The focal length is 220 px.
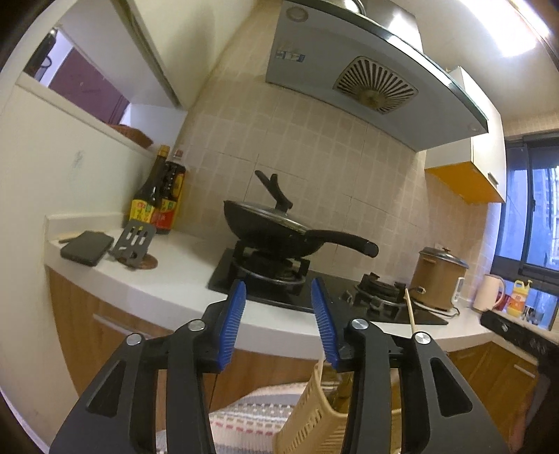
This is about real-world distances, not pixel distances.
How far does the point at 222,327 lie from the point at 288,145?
0.883 metres

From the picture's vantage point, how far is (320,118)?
2.854 ft

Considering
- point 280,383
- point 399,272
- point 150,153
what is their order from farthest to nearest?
point 399,272, point 150,153, point 280,383

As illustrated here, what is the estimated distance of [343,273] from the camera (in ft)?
3.122

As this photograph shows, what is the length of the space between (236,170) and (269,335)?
2.277ft

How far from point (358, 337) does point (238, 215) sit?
0.468 m

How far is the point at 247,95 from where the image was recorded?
0.808 meters

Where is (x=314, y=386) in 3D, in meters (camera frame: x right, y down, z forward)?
(0.030, 0.132, 0.147)

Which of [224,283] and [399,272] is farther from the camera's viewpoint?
[399,272]

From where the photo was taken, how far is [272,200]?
0.871 metres

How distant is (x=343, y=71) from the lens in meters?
0.649

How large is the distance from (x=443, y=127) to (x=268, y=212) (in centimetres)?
87.5

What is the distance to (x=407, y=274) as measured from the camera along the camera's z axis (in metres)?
1.021

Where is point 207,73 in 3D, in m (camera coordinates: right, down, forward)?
(-0.322, -0.711, 0.732)

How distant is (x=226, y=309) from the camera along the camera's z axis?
0.092 metres

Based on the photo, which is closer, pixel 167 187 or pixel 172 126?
pixel 167 187

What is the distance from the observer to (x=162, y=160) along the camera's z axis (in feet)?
1.779

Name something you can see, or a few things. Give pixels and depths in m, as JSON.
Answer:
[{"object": "basket", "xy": [307, 416], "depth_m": 0.133}]
